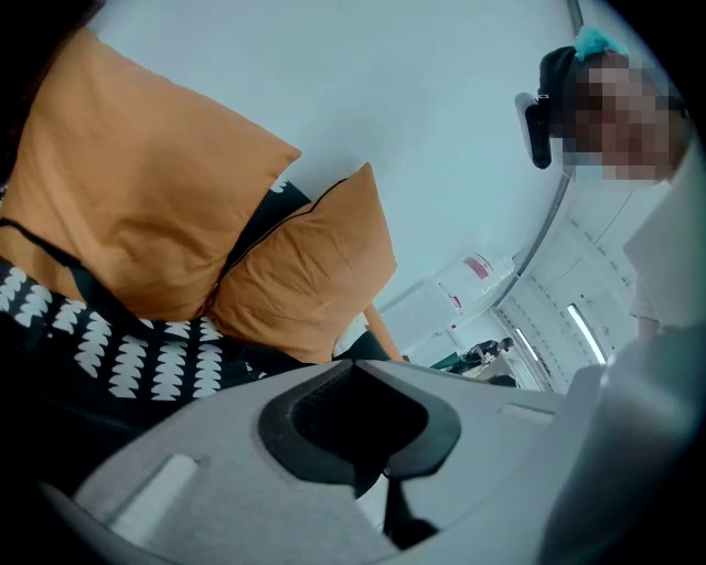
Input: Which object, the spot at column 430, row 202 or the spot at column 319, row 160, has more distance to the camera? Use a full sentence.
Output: Comparing how far the spot at column 430, row 202 and the spot at column 319, row 160 are from the camera, the farther is the spot at column 430, row 202.
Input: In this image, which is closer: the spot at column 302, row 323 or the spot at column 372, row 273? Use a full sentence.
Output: From the camera's viewpoint, the closer of the spot at column 302, row 323 and the spot at column 372, row 273 is the spot at column 302, row 323.
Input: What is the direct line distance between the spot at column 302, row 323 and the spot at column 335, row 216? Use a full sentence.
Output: Going straight from the spot at column 302, row 323 to the spot at column 335, row 216 covers 252 mm.
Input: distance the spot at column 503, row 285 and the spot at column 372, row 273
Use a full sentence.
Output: The 3D distance between the spot at column 503, row 285 and the spot at column 372, row 273 comes to 4620 mm.
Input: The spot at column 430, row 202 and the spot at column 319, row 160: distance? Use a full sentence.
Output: The distance from the spot at column 430, row 202 to the spot at column 319, row 160 is 451 mm.
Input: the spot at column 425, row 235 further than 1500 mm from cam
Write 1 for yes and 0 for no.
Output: 0
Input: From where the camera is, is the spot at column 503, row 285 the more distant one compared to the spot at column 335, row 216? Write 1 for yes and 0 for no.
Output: 1
